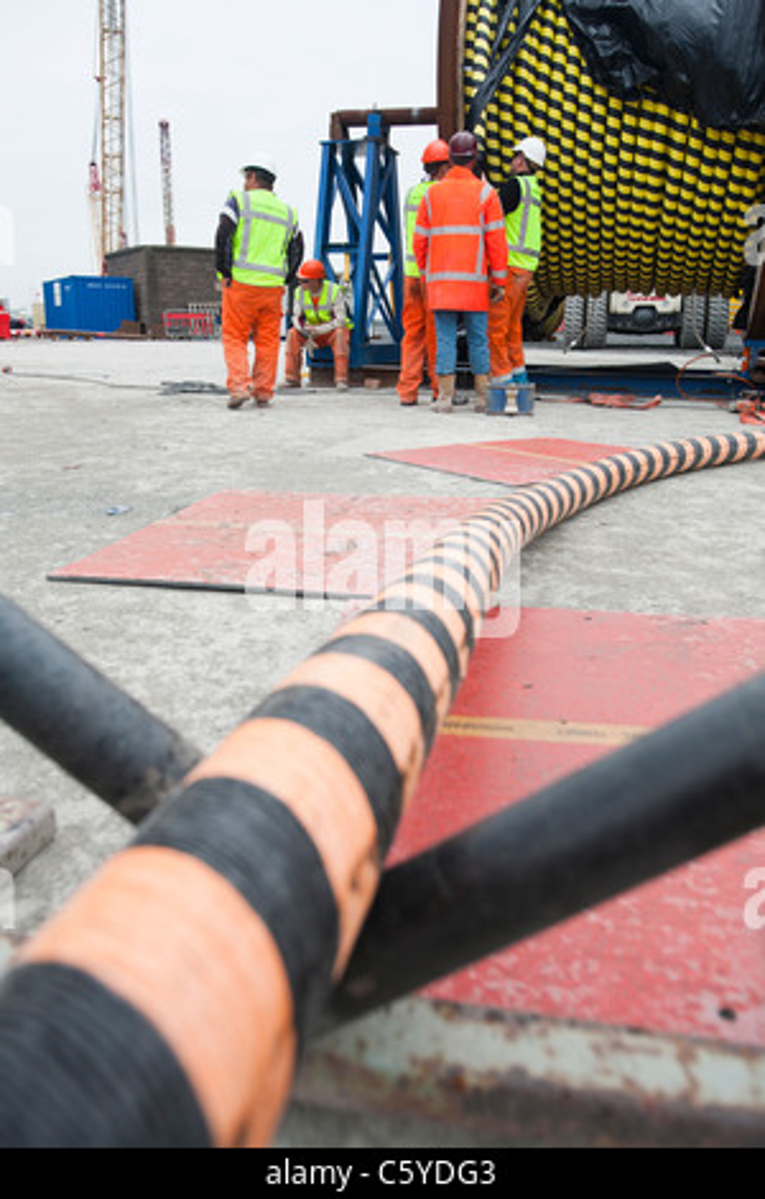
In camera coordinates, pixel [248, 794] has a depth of 9.1ft.
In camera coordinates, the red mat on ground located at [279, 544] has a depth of 14.8ft.
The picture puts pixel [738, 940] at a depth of 10.1ft.
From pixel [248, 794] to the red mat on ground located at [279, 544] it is 6.1ft.
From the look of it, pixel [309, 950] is 9.0ft from the camera.
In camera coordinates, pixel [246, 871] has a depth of 8.9ft.
